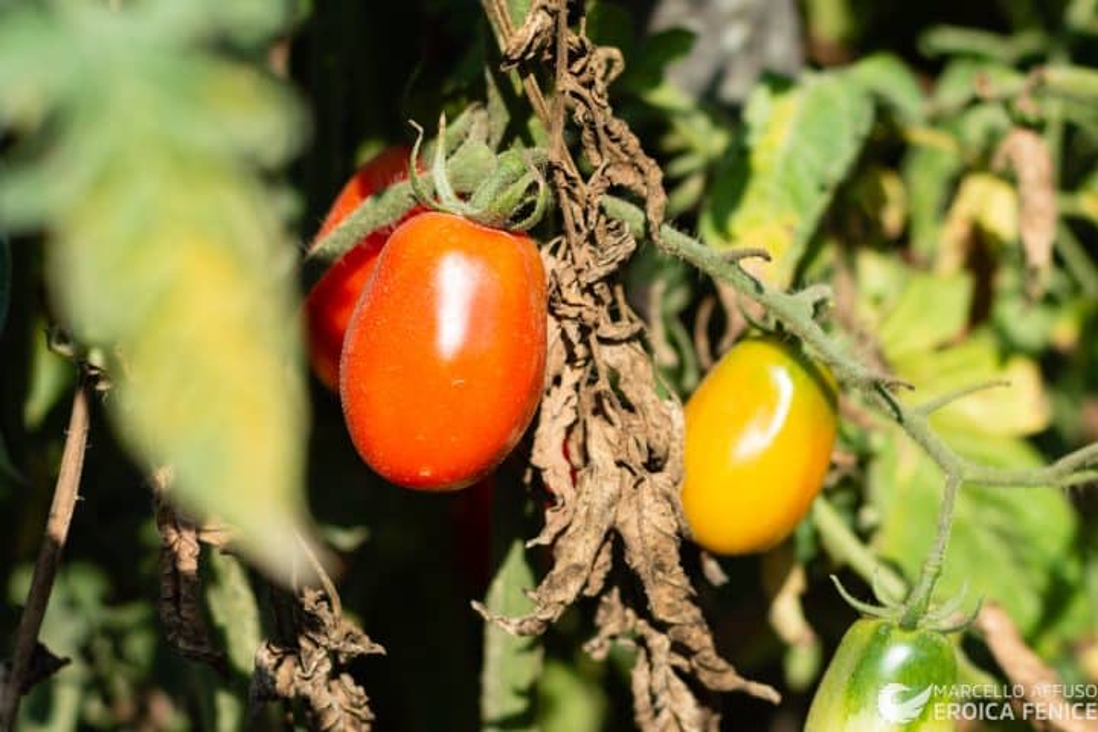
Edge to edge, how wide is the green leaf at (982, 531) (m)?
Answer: 0.050 meters
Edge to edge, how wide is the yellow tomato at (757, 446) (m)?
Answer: 0.034 meters
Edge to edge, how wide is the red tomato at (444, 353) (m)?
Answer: 0.040 meters
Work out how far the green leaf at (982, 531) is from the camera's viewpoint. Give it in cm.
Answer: Around 60.5 centimeters.
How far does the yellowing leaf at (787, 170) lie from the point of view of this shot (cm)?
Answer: I'd estimate 56.9 centimeters.
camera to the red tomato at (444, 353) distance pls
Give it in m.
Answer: Roughly 0.430 meters.
